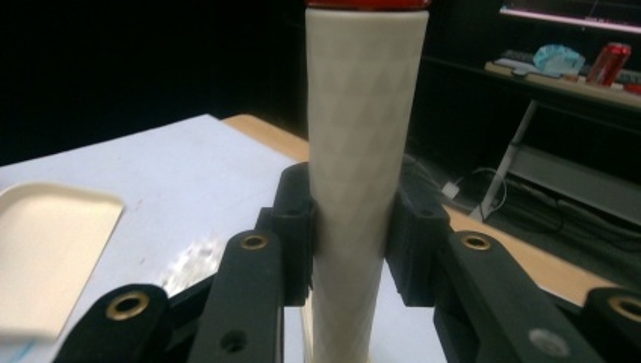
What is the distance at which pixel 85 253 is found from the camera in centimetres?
33.6

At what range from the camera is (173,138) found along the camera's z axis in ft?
1.860

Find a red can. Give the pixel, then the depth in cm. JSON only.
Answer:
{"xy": [608, 64], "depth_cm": 90.1}

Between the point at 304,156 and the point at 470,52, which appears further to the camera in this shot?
the point at 470,52

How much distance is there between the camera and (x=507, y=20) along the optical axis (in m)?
1.443

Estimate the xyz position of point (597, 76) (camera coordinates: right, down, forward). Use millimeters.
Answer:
(792, -299, 929)

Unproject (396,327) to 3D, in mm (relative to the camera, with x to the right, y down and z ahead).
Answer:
(70, 134, 300)

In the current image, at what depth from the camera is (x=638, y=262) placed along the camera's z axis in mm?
1452

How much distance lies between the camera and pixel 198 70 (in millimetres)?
1279

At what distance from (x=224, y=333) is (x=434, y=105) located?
1.925m

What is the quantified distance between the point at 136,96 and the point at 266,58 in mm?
672

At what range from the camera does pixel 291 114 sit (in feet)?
5.246

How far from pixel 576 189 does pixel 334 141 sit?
1.690 meters

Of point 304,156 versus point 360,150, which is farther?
point 304,156

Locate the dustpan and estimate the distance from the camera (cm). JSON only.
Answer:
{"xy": [46, 250], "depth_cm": 33.4}

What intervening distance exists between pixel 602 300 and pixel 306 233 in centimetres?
5.7

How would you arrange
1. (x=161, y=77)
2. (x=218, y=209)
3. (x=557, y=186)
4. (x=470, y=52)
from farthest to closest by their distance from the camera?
(x=470, y=52)
(x=557, y=186)
(x=161, y=77)
(x=218, y=209)

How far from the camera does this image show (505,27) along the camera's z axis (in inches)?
57.37

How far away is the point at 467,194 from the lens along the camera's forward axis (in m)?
1.718
